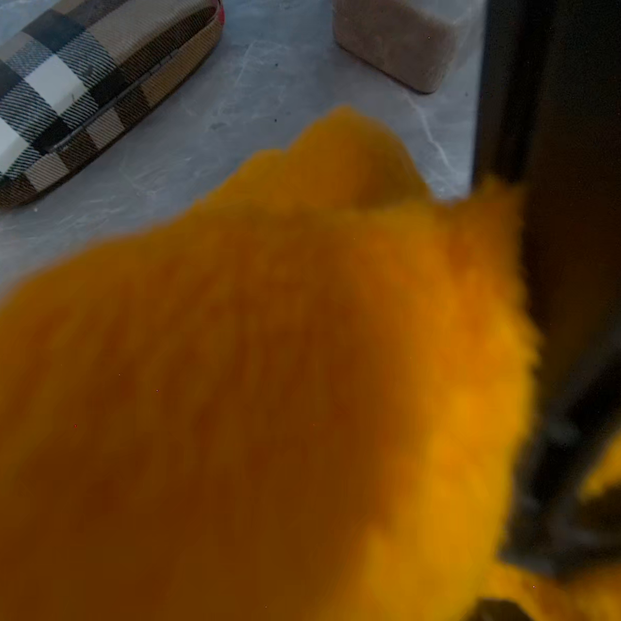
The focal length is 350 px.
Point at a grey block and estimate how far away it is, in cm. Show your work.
Position in the image: (406, 35)
Opposite edges: (341, 46), (462, 46)
Apparent size = 462 - 341 = 121 px
Real size: about 5.9 cm
Distance = focal length * real size / apparent size = 350 * 5.9 / 121 = 17.1 cm
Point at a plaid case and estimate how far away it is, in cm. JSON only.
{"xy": [89, 68], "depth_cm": 14.8}
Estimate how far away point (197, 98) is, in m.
0.184
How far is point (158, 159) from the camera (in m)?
0.174
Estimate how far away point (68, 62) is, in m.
0.146
